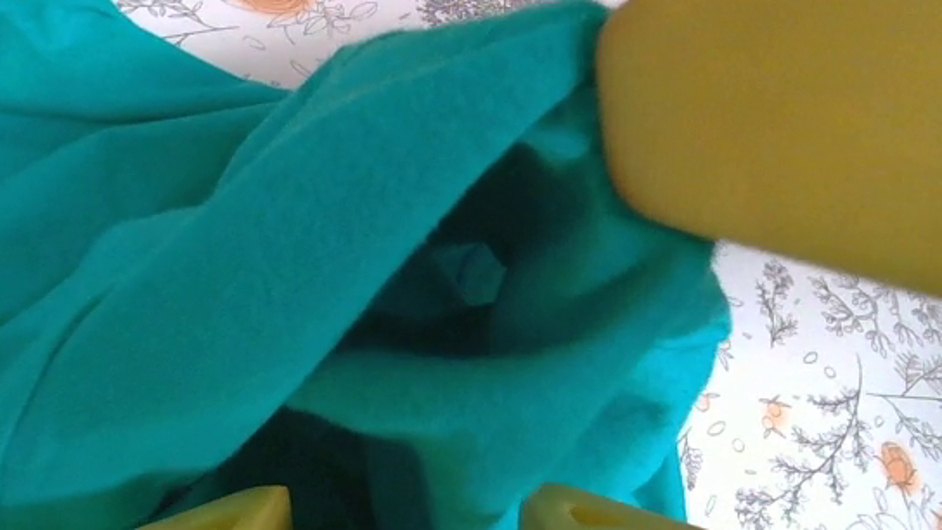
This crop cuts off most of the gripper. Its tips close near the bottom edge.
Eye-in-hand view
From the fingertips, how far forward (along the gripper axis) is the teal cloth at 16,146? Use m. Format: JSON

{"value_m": 0.154}

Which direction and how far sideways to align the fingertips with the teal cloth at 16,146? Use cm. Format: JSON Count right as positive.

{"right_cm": -13.1}

